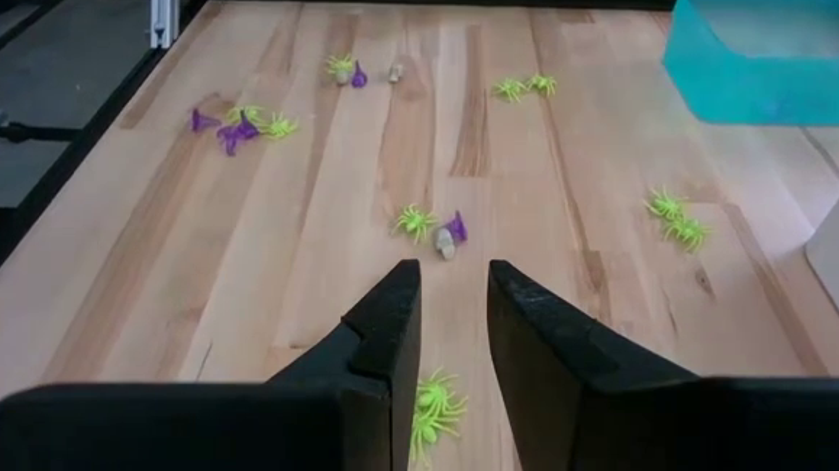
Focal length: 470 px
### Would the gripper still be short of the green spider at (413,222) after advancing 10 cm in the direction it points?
yes

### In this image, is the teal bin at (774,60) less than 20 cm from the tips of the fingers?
no

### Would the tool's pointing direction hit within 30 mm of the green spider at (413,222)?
no

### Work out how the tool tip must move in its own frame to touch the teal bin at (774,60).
right by 25.5 cm, up by 3.6 cm, forward by 27.1 cm

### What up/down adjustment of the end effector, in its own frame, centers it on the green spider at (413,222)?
down by 6.7 cm

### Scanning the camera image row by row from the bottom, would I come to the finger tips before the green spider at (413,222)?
yes

